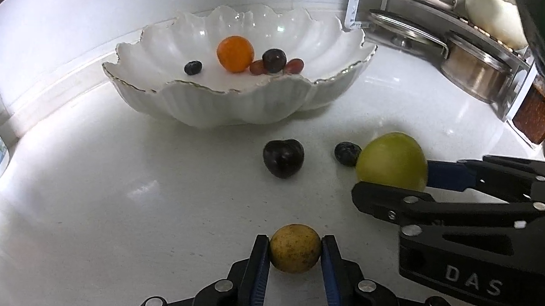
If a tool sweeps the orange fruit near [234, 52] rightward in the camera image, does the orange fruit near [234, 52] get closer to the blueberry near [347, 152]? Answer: Yes
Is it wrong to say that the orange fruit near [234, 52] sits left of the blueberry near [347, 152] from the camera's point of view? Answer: No
